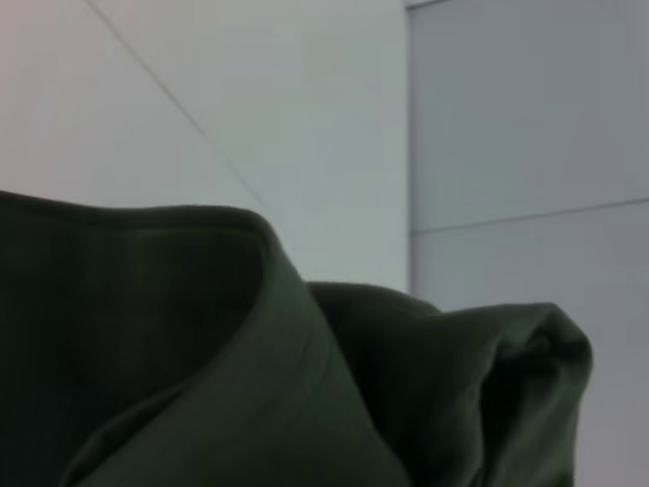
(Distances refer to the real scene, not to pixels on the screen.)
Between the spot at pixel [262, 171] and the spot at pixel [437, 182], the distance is 49.9 cm.
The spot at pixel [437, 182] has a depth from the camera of 105.6 cm.
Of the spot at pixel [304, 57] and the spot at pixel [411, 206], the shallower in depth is the spot at pixel [304, 57].
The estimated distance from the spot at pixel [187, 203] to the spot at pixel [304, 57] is 31.6 cm.
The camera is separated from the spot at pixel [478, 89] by 109.0 cm.
